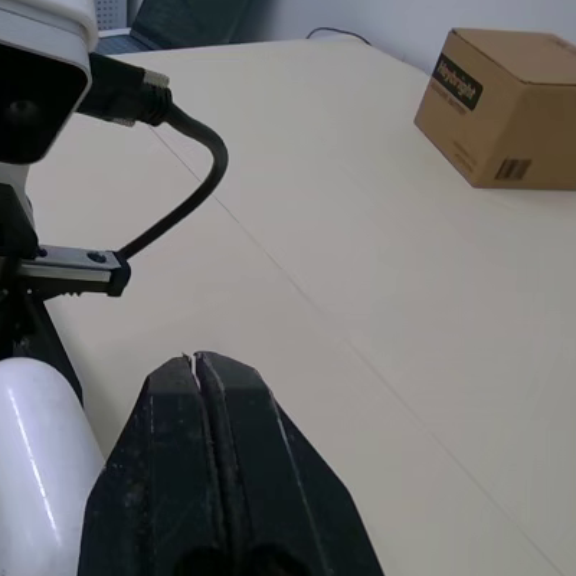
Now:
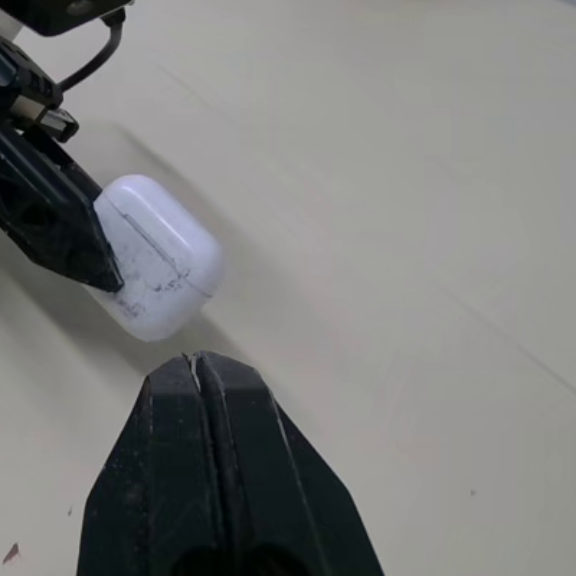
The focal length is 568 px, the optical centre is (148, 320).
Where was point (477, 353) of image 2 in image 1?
out of view
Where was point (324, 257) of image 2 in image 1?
[433, 534]
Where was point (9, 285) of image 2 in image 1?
hidden
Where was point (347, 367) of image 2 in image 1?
out of view
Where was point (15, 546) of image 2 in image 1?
out of view
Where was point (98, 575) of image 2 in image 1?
on the gripper
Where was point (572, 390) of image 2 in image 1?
out of view
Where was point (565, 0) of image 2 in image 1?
out of view
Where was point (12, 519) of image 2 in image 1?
out of view
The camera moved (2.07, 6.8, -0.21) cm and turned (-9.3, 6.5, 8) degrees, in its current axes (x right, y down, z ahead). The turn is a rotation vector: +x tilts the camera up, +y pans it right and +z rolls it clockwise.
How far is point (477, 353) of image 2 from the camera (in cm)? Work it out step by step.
Same point in image 1: out of view, so can't triangulate
Depth ~ 24.6 cm
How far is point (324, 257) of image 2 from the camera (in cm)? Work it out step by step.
Same point in image 1: (433, 534)
Lens distortion: small
Corrected for the turn = (433, 534) rotated by (9.3, -6.5, -8) degrees = (365, 393)
Parallax in y = 393 - 257 = 136 px
Pixels from centre = 393 - 320 = 73 px
Depth = (focal length * move down - pixels from centre * move ahead) / parallax = (568 * 6.8 - 73 * (-0.21)) / 136 = (3862.4 - (-15.33)) / 136 = 3877.73 / 136 = 28.5 cm
